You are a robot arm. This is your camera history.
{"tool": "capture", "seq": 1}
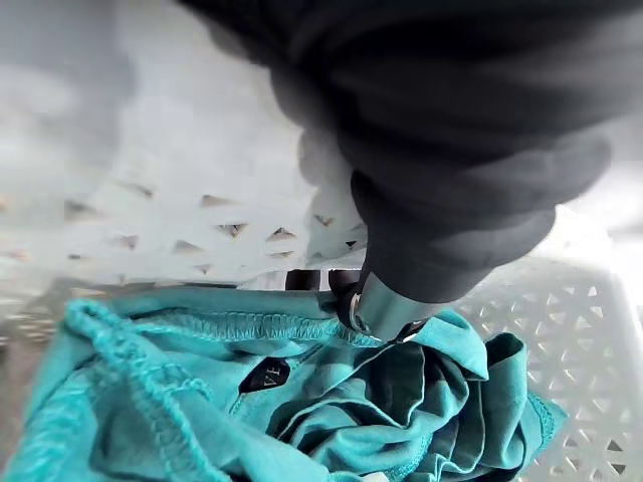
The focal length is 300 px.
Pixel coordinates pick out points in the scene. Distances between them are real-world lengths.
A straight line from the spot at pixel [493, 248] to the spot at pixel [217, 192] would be 7.0 cm long.
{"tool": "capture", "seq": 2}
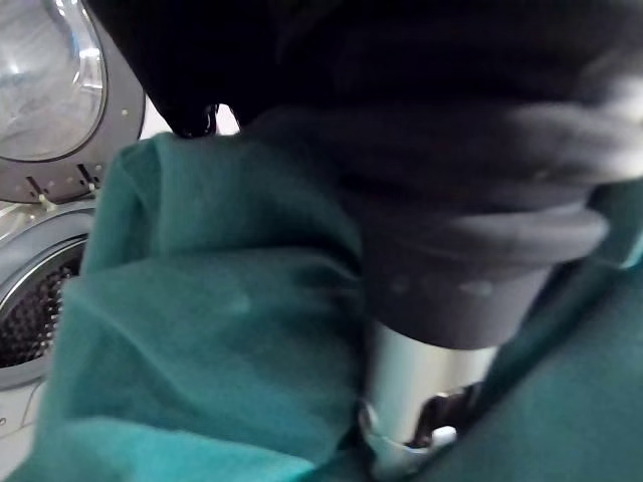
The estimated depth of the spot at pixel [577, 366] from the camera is 8.3 cm.
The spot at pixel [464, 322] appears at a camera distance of 6.8 cm.
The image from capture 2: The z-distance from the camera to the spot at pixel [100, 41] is 40.0 cm.
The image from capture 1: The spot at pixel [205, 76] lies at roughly 5.8 cm from the camera.
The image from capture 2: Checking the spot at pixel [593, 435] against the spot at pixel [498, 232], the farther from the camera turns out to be the spot at pixel [593, 435].
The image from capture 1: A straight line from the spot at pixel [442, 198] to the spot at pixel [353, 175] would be 2.3 cm long.
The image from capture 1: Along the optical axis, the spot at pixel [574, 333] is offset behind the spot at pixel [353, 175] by 9.2 cm.
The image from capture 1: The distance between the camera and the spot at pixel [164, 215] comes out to 8.0 cm.
